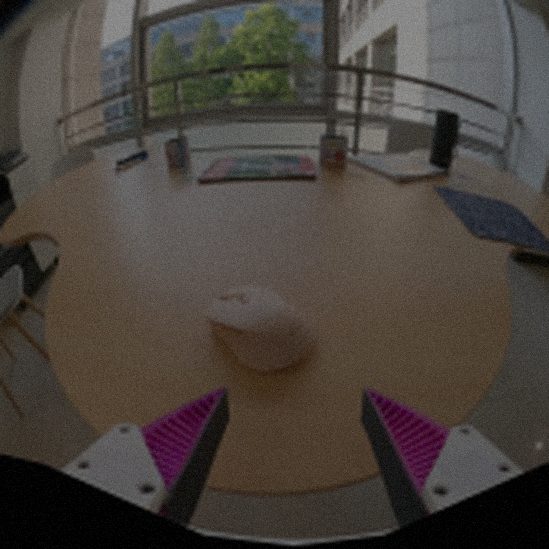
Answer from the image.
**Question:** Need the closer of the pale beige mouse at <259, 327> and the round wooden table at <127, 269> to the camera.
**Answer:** The pale beige mouse

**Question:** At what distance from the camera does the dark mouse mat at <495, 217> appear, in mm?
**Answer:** 492 millimeters

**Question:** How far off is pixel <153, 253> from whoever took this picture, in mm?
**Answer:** 397 millimeters

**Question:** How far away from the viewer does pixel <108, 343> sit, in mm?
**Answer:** 262 millimeters

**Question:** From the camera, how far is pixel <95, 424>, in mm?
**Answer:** 187 millimeters

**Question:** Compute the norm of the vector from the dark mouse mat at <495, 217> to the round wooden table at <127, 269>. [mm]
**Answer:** 738 millimeters

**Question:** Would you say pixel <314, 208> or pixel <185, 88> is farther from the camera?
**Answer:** Pixel <185, 88>

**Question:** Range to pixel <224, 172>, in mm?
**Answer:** 653 millimeters

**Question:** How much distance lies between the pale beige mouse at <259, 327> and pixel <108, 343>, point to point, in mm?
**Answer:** 176 millimeters

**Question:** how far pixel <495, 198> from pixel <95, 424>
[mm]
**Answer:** 970 millimeters

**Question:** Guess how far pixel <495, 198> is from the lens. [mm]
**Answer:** 605 millimeters

